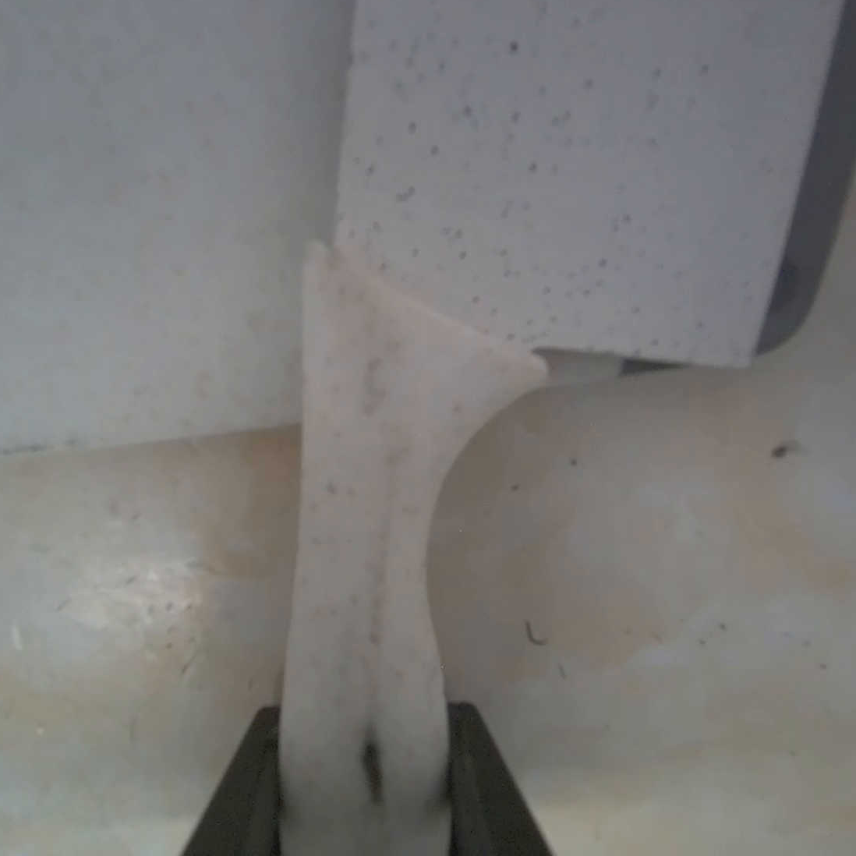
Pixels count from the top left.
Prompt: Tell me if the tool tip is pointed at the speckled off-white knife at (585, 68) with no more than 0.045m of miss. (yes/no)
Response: No.

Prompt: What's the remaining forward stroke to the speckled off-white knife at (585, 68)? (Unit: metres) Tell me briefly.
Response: 0.012m from the fingertips.

